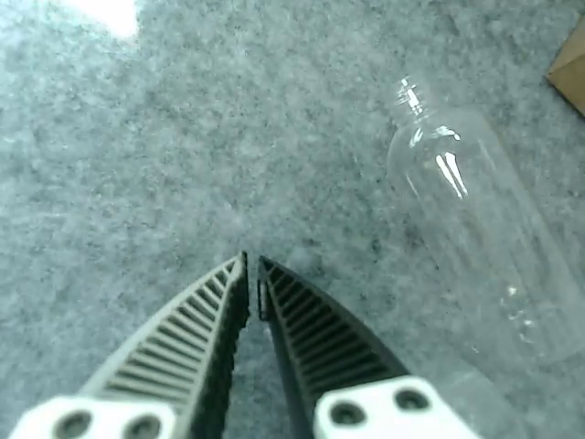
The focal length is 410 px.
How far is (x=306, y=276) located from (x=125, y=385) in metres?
0.076

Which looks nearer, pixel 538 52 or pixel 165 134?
pixel 165 134

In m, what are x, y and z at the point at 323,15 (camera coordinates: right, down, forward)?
(0.012, -0.083, 0.163)

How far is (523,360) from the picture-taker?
0.162m

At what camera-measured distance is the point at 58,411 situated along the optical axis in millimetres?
71

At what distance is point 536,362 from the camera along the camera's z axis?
0.163m

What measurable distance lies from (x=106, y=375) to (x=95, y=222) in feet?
0.207

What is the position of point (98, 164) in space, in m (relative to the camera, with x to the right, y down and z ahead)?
(-0.064, -0.020, 0.136)

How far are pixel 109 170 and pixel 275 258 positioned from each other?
6.3 cm

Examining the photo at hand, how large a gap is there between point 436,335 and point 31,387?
5.33 inches

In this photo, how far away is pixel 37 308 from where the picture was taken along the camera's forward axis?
0.126 metres

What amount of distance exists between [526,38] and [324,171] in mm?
117

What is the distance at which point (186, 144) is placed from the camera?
0.144 meters

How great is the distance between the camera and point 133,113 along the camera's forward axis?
141 millimetres

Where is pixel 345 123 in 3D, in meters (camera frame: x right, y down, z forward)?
(0.021, -0.039, 0.159)

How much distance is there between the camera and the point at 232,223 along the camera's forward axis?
0.468 feet

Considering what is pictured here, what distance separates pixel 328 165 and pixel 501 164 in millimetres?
74

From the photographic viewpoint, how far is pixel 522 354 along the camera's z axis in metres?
0.162

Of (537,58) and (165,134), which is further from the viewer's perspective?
(537,58)

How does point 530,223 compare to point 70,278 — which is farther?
point 530,223

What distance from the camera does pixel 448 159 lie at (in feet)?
0.538
